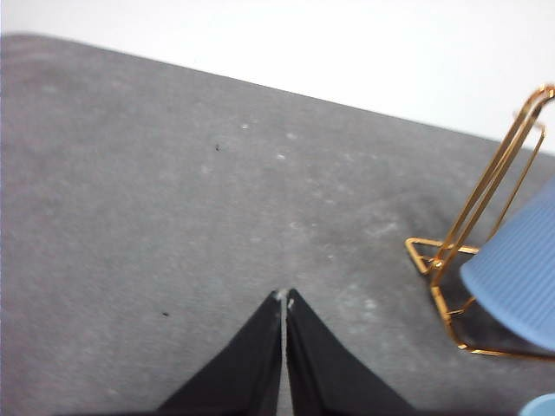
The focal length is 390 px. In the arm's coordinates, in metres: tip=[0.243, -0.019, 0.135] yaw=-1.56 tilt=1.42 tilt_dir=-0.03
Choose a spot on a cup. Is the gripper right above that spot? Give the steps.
Cup: pixel (519, 282)
Spot straight below the gripper: below the picture
Offset right in the picture ≈ 0.161 m
Offset up in the picture ≈ 0.101 m
Picture right, in the arm's axes = (cos(yaw), sin(yaw)) = (cos(-1.56), sin(-1.56)) = (0.011, -1.000)
Picture up, in the arm's axes = (-sin(yaw), cos(yaw)) = (1.000, 0.011)
Move = offset right * picture right + offset up * picture up = 0.161 * (0.011, -1.000) + 0.101 * (1.000, 0.011) = (0.103, -0.160) m
New position = tip + move = (0.243, -0.019) + (0.103, -0.160) = (0.346, -0.179) m
Distance to move = sqrt(0.103^2 + (-0.160)^2) = 0.190 m
Lined up (within 0.02 m)? 0.190 >= 0.02, so no
